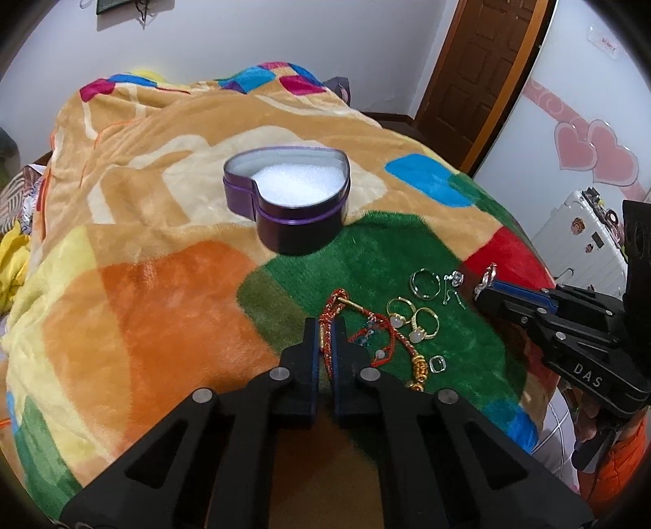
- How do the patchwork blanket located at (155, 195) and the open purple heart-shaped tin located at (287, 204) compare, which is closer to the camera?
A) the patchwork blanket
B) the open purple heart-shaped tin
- B)
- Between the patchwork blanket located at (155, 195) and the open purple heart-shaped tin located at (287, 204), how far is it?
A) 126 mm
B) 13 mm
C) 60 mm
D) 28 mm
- A)
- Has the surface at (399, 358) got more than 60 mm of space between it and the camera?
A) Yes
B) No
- A)
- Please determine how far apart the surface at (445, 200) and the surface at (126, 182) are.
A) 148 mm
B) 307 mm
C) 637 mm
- B)
